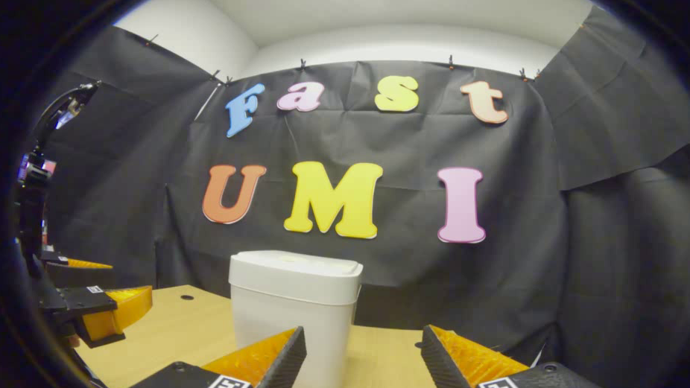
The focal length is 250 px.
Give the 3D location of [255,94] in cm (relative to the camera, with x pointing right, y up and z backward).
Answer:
(-50.8, 64.7, -116.9)

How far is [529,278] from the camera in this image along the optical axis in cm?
59.2

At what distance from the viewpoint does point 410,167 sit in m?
0.84

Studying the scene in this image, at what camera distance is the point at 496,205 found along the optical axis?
0.70 meters

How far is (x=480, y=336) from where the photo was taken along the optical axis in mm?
591

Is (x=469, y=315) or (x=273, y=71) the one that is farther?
(x=273, y=71)

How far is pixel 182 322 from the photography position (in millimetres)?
488

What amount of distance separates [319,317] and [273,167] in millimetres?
811

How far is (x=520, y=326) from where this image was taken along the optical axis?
0.54 metres

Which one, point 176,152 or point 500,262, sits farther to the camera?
point 176,152

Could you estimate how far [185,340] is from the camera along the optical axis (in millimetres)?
387

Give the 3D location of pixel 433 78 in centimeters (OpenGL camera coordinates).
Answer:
(39.2, 64.2, -95.2)

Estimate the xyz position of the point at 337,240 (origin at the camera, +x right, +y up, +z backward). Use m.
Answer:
(-0.029, -0.187, -0.827)

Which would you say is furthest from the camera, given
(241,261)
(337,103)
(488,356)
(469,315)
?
(337,103)

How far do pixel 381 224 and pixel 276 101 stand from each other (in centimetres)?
87.8

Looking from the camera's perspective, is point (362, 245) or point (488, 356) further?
point (362, 245)

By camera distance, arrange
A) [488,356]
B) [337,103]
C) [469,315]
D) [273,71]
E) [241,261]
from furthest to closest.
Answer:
[273,71]
[337,103]
[469,315]
[241,261]
[488,356]

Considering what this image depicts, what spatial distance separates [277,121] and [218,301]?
93.0cm

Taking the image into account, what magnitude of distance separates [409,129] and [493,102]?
0.42 metres

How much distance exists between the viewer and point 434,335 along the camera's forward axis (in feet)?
0.38

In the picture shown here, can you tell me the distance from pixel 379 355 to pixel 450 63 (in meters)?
1.41

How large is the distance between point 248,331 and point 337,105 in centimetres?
101.2

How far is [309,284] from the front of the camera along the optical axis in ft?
0.95
